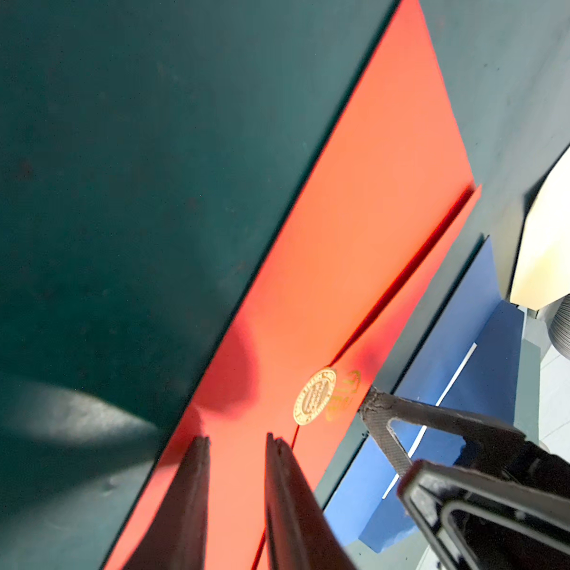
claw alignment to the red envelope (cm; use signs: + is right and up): [5.1, 5.9]
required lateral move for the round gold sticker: right
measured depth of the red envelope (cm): 11.2
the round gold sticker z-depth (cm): 12.8
